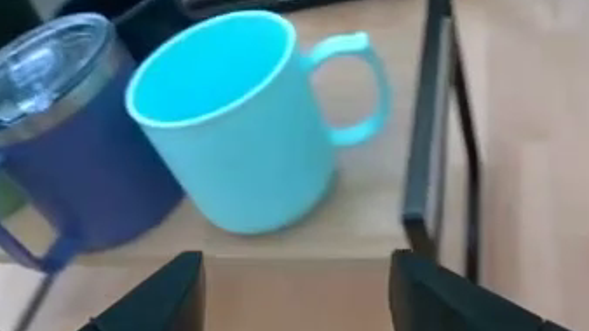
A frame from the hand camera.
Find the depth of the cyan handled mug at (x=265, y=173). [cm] Roughly 26 centimetres from the viewpoint.
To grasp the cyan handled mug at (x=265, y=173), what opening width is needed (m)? Looks like 0.11 metres.
